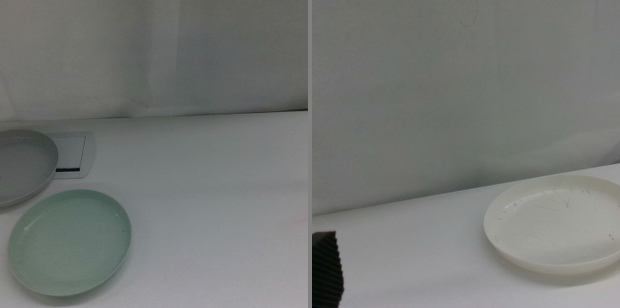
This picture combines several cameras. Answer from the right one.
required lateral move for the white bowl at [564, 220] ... Right.
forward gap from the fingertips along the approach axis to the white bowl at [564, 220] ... 307 mm.
